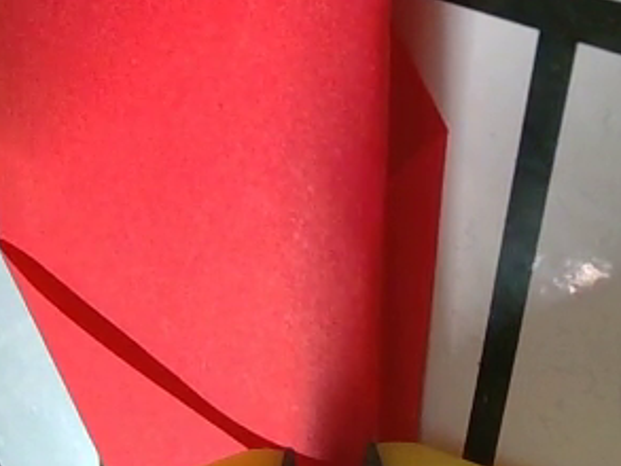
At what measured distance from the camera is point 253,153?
0.095 m

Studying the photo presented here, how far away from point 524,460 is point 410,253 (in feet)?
0.077

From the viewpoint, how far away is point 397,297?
9.0 centimetres

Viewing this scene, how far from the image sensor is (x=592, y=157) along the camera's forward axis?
0.069 meters

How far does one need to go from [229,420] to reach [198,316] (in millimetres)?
15

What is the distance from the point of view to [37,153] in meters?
0.145

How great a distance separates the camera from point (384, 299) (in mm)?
90

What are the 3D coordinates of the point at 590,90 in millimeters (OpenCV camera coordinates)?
(23, -12, 67)

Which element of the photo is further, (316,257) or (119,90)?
(119,90)

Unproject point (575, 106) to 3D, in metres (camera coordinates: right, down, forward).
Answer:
(0.022, -0.011, 0.069)

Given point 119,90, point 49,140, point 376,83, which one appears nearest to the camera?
point 376,83

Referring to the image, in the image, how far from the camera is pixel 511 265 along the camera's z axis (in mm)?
79

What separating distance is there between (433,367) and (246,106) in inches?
1.39

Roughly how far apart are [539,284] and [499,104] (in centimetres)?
1.7

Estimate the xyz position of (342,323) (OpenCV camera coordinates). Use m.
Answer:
(0.003, 0.010, 0.090)

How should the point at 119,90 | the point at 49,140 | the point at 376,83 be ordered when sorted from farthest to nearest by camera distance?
the point at 49,140
the point at 119,90
the point at 376,83

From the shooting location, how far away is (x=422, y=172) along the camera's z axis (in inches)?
3.25

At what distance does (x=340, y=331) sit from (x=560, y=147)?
3.2 centimetres

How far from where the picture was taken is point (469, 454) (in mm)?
91

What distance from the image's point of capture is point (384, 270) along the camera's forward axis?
8.9 cm

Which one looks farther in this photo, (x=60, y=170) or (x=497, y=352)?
(x=60, y=170)
